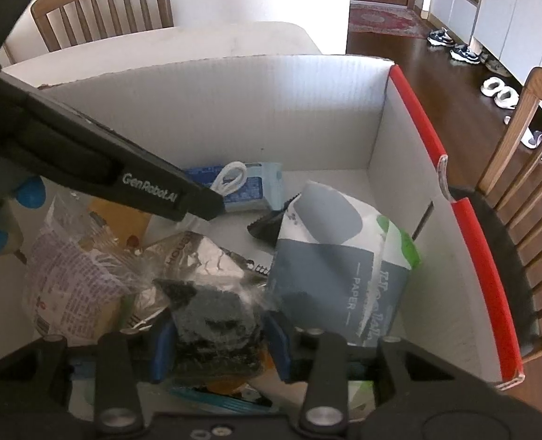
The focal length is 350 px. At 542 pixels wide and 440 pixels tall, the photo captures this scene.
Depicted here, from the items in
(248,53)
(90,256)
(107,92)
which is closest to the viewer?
(90,256)

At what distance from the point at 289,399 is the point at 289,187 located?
0.18 meters

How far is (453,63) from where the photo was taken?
6.427 ft

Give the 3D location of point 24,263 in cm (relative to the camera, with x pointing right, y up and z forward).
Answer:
(-17.5, -3.0, 20.3)

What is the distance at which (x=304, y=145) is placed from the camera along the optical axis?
275 mm

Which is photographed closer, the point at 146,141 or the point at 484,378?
the point at 484,378

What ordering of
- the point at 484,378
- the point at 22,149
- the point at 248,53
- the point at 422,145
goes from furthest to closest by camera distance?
the point at 248,53 > the point at 422,145 > the point at 484,378 > the point at 22,149

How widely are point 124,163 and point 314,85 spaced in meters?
0.16

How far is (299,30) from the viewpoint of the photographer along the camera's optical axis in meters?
0.47

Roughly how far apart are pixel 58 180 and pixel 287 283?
115mm

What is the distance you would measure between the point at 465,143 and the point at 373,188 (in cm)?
153.1

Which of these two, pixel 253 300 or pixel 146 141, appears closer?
pixel 253 300

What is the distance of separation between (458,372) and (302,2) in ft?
4.13

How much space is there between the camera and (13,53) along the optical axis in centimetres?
96.9

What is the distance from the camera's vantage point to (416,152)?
19.2 cm

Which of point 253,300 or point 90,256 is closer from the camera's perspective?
point 253,300

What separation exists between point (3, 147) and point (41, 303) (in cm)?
10.8

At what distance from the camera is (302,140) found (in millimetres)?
270

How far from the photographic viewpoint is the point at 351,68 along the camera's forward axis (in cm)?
21.9

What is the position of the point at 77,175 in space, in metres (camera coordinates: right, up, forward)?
(-0.062, 0.015, 0.100)

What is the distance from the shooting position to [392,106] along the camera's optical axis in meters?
0.23

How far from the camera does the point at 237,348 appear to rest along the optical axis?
0.411ft

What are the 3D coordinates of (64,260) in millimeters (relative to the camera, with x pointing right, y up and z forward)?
(-104, -20, 154)
